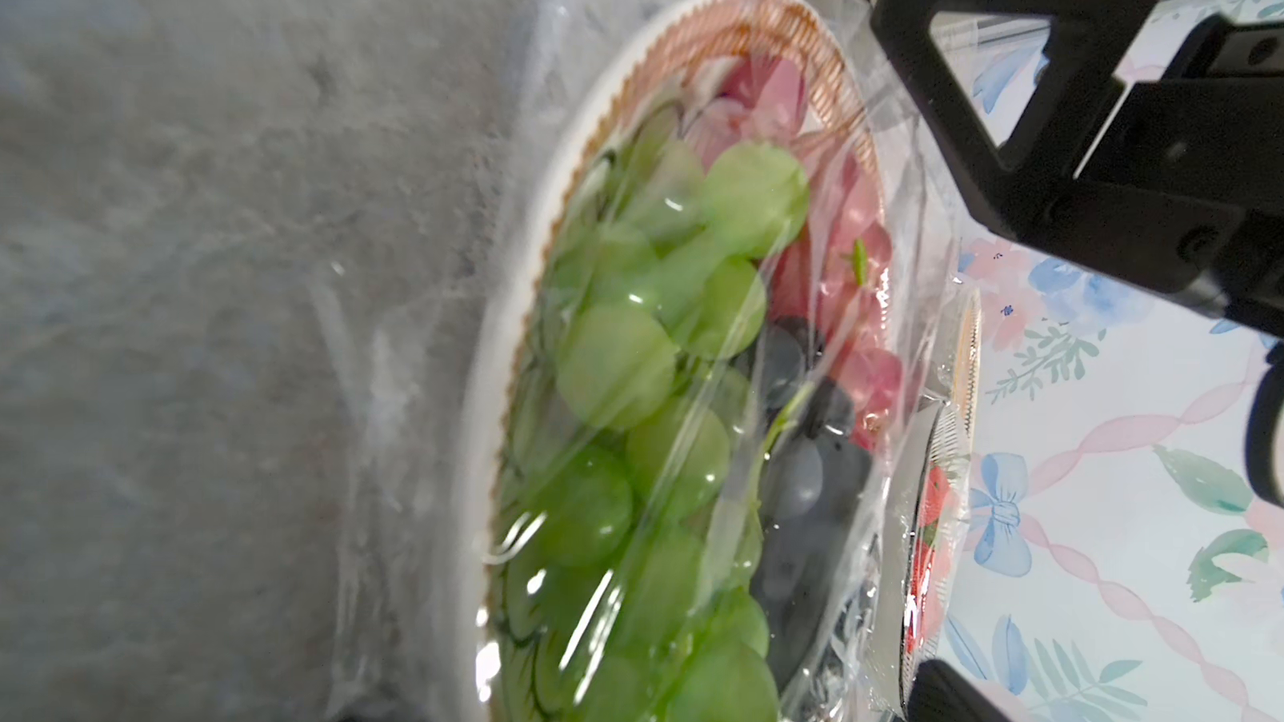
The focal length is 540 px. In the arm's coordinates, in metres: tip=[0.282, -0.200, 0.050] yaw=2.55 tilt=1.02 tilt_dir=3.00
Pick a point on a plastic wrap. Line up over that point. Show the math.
Plastic wrap: at (536, 656)
Going straight down, the gripper lands at: (536, 618)
Gap right in the image ≈ -0.025 m
Gap up in the image ≈ 0.014 m (as if seen from straight overhead; perspective puts the point's pixel below the landing spot)
Image right, in the arm's axes = (cos(yaw), sin(yaw)) = (cos(2.55), sin(2.55)) = (-0.830, 0.558)
Image up, in the arm's axes = (-sin(yaw), cos(yaw)) = (-0.558, -0.830)
Move = gap right · image right + gap up · image up = -0.025 · (-0.830, 0.558) + 0.014 · (-0.558, -0.830) = (0.013, -0.026) m
New position = tip + move = (0.282, -0.200) + (0.013, -0.026) = (0.295, -0.226) m
Length of the move = √(0.013² + (-0.026)²) = 0.029 m
Lined up before moving (within 0.02 m)? 0.029 ≥ 0.02, so no
